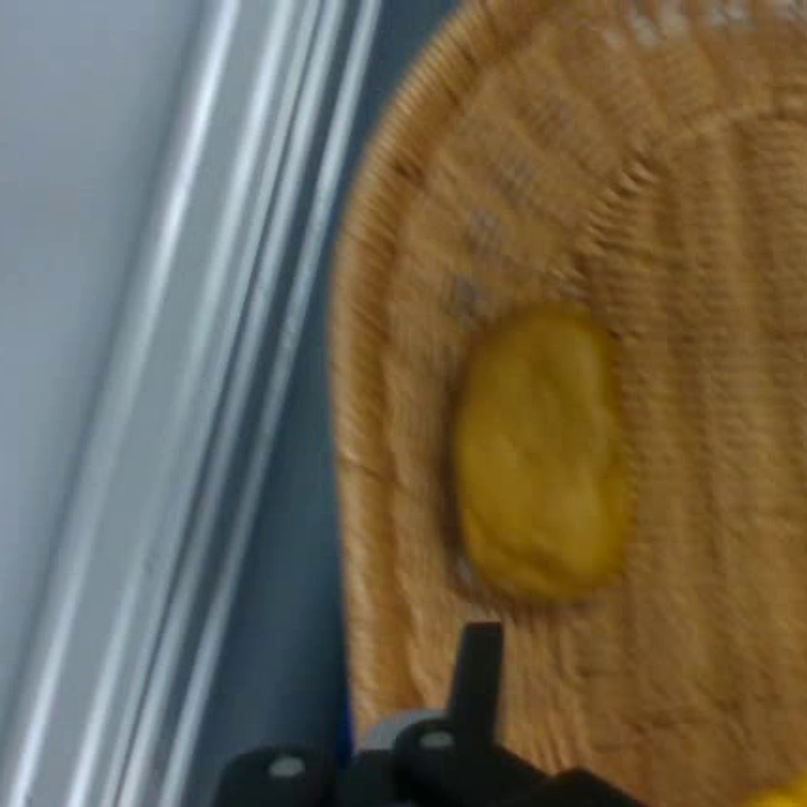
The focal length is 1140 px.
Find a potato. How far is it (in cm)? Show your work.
Location: (538, 434)
Edges: (522, 311), (554, 597)
Size in the image = sqrt((554 - 522)^2 + (597 - 311)^2) = 288 px
Real size: about 9.0 cm
Distance from the camera = focal length * real size / size in the image = 1140 * 9.0 / 288 = 35.6 cm
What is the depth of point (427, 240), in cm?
37.3
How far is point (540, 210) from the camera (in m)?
0.395
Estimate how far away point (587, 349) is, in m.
0.350
